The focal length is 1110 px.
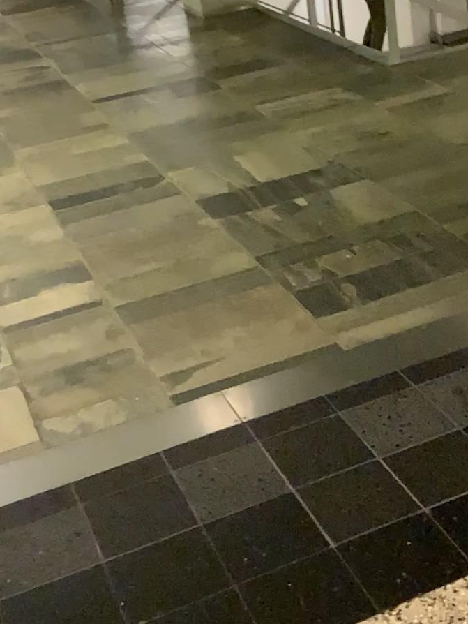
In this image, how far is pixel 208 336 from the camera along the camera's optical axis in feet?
9.64

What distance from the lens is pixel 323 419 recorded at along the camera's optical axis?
252cm

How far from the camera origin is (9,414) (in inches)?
108

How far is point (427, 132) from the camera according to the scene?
4.16 meters

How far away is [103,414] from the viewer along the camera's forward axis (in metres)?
2.68

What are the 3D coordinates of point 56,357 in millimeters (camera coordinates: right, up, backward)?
(-459, -113, -2962)

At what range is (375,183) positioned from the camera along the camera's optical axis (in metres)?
3.74

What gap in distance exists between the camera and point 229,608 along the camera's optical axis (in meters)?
2.04

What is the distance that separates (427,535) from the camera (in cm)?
212

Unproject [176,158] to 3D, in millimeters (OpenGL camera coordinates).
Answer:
(-221, 591, -4263)

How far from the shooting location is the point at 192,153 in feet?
14.1

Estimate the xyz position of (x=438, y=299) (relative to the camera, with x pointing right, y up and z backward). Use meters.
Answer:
(0.54, 0.03, -2.93)
